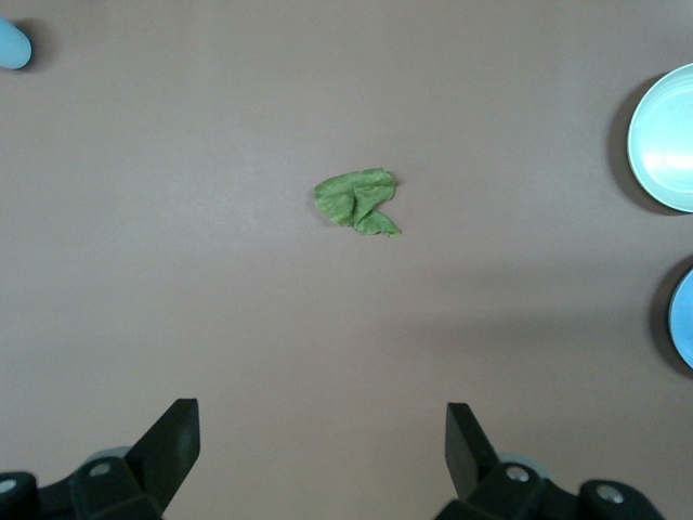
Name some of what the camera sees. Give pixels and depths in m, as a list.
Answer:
- mint plate [667, 151]: 0.577 m
- lettuce [357, 203]: 0.603 m

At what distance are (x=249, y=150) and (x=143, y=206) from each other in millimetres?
185

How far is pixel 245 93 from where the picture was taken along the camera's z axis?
61.4 cm

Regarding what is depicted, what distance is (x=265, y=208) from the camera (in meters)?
0.625

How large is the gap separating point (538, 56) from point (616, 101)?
0.126m

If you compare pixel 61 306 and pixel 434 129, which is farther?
pixel 61 306

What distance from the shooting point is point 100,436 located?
2.192ft

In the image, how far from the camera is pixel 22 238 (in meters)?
0.650

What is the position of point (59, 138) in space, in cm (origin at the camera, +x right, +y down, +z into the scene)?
(-44.4, -19.3, 63.5)

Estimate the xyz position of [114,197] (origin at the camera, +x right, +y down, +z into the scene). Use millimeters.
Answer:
(-360, -102, 637)

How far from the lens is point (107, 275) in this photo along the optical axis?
25.47 inches

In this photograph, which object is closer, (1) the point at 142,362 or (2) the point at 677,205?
(2) the point at 677,205

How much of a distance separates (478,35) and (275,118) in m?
0.312

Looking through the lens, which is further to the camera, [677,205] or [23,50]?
[23,50]

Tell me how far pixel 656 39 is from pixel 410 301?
1.631 ft

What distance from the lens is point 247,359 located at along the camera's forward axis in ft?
2.115

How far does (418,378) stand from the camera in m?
0.632

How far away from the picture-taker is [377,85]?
0.603m
